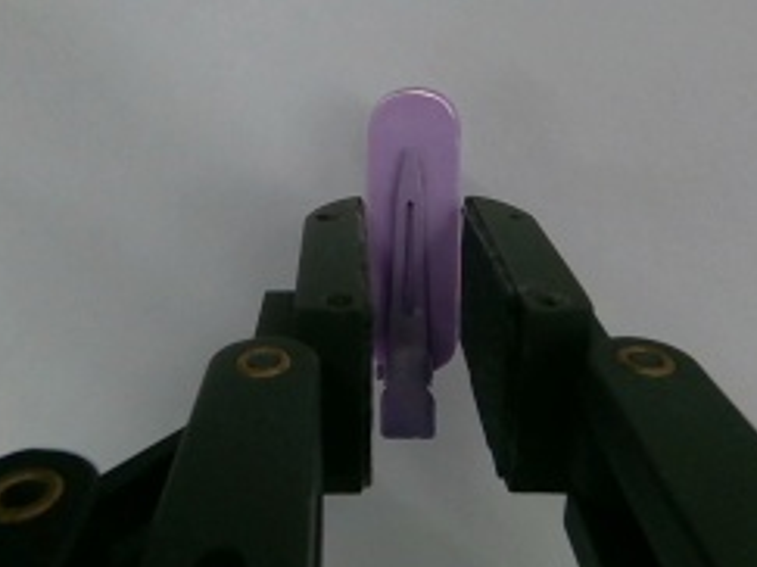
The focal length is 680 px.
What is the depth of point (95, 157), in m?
0.14
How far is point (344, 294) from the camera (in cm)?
7.9
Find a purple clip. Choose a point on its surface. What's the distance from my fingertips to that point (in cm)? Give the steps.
Where the fingertips would meet: pixel (413, 260), depth: about 11.2 cm
Purple clip: pixel (412, 197), depth: about 8.7 cm
Ahead = object depth - fingertip depth = 8.7 - 11.2 = -2.5 cm
Right of the fingertips: about -0.2 cm
Down from the fingertips: about -0.9 cm
Straight-line distance = sqrt(ahead^2 + right^2 + down^2) = sqrt((-2.5)^2 + (-0.2)^2 + (-0.9)^2) = 2.7 cm
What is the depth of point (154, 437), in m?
0.14
